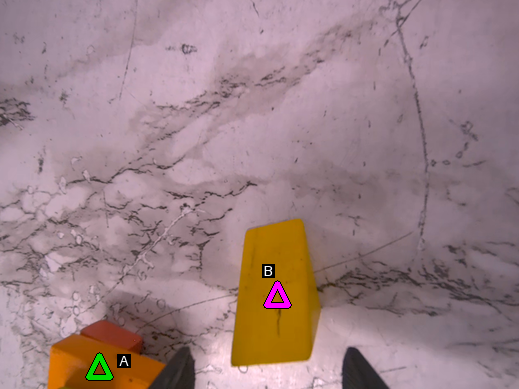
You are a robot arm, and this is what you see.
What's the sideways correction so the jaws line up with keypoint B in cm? right: 0.4
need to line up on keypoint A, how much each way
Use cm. left: 7.6; down: 3.0
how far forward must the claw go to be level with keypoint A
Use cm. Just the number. 2.1
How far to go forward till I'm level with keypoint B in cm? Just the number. 2.0
